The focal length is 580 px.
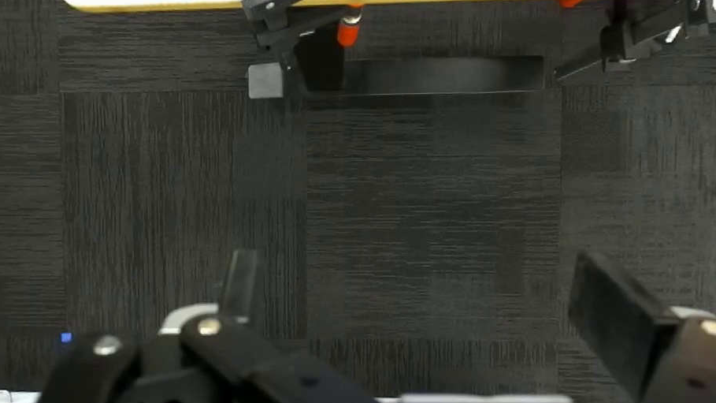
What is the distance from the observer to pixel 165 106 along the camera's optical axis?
1462 millimetres

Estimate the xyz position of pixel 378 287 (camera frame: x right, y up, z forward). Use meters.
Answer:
(0.051, -0.222, 1.495)

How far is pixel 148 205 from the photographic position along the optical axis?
1469 millimetres

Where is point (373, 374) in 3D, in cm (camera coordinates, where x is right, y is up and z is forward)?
(3.9, -44.9, 150.1)

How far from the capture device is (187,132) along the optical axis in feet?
4.810

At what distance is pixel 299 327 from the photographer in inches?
58.72

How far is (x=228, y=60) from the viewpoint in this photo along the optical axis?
146.3cm

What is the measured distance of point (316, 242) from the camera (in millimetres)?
1486

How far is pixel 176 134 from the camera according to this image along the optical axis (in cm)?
146.5

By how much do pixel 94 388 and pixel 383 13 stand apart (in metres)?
1.469

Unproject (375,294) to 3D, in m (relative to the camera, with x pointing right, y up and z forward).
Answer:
(0.043, -0.241, 1.496)

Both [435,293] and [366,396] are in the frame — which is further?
[435,293]

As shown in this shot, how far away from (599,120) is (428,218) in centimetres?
48.7

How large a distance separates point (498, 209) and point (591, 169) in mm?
249

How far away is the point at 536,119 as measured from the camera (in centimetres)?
149.3

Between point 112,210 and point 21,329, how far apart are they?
40.6 cm

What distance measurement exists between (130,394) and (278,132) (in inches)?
55.06

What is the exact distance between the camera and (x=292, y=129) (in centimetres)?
147.4

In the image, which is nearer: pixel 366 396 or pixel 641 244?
pixel 366 396

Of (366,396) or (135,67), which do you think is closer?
(366,396)

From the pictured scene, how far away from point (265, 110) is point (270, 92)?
4.8 cm
